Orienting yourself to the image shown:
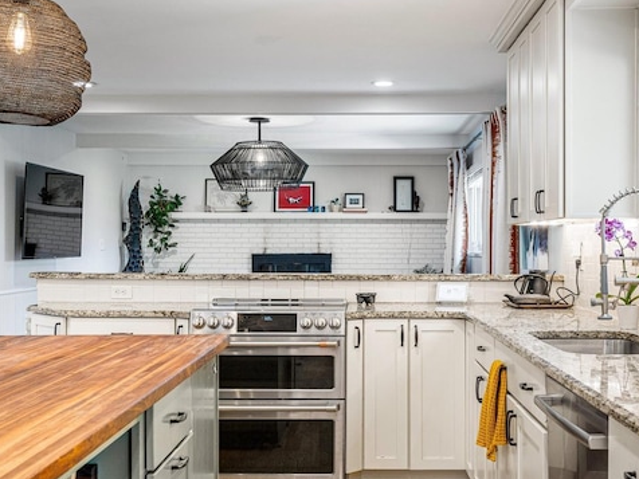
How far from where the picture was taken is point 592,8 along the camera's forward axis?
269 centimetres

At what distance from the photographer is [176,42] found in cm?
400

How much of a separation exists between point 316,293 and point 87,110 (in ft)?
9.27

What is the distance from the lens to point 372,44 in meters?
3.99

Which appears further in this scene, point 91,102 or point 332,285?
point 91,102

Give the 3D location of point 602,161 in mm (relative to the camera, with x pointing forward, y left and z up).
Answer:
(2699, -1188, 328)

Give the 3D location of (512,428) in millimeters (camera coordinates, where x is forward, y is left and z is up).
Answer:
(2282, -686, -675)

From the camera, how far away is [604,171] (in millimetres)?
2695

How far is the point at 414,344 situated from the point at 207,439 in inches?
54.9

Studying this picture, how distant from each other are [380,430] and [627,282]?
1.65 metres

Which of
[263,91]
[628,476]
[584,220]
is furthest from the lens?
[263,91]

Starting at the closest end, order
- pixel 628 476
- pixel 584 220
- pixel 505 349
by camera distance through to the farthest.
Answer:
pixel 628 476 → pixel 505 349 → pixel 584 220

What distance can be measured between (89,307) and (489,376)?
2253 mm

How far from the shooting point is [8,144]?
5.93 metres

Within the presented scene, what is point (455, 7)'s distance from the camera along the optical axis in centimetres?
336

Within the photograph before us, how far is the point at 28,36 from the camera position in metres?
1.85

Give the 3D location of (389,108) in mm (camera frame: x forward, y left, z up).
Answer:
(5387, -582, 1080)

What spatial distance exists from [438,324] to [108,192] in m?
5.79

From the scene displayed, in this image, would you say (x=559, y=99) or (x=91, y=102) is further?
(x=91, y=102)

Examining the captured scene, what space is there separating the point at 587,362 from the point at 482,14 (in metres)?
2.29

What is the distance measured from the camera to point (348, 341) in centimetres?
331

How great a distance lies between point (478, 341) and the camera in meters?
2.96
